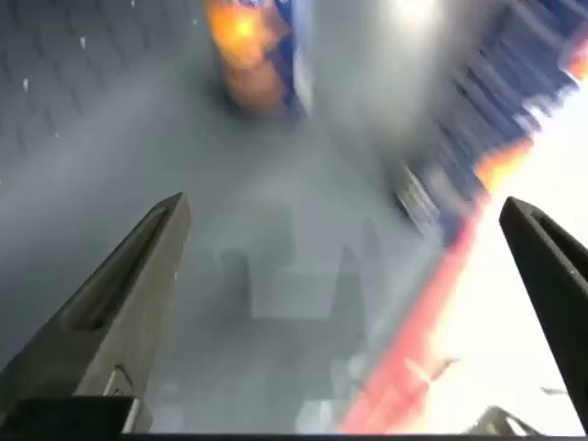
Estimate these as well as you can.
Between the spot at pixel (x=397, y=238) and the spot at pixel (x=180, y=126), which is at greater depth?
spot at pixel (x=180, y=126)

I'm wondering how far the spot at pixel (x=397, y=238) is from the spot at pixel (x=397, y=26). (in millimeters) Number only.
221

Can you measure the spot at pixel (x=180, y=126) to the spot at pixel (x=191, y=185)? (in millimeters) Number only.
58

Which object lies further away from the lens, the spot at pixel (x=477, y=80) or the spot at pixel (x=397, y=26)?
spot at pixel (x=397, y=26)

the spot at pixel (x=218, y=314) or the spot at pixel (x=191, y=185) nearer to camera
spot at pixel (x=218, y=314)

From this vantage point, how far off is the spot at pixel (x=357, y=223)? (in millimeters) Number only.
281

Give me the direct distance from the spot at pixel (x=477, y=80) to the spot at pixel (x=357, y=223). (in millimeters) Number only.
129

